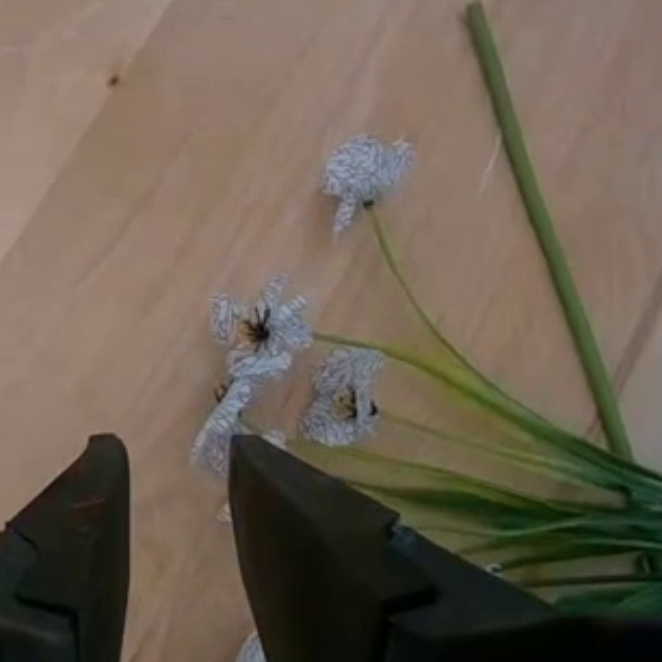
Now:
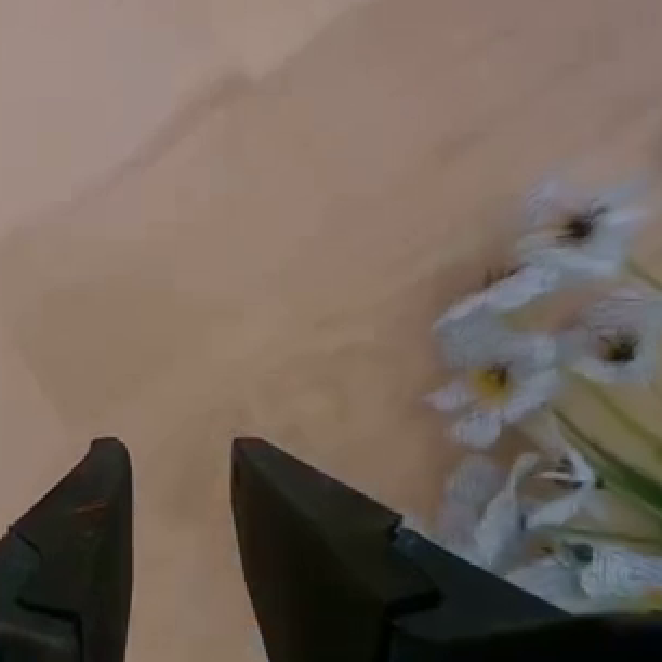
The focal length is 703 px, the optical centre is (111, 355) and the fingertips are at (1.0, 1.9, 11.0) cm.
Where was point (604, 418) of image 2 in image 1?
[367, 466]
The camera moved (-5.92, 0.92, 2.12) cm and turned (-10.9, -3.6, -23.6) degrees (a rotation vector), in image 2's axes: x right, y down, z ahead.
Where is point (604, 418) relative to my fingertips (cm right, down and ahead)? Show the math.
In image 1: (367, 466)
Lens distortion: small
Corrected for the turn = (367, 466) rotated by (10.9, 3.6, 23.6) degrees = (371, 438)
Shift in x = 371 − 604 = -233 px
Pixels from centre = 371 − 111 = 260 px
Depth = (focal length × move right − pixels from centre × move ahead) / shift = (703 × (-5.92) − 260 × 2.12) / (-233) = (-4161.76 − 551.2) / (-233) = -4712.96 / (-233) = 20.2 cm
Right of the camera ≈ 14.4 cm
Down from the camera ≈ 1.8 cm
Offset = (right, down, depth) − fingertips = (14.4, 1.8, 20.2) − (1.0, 1.9, 11.0) = (13.4, -0.1, 9.2) cm
Is that point where the fingertips would close? no
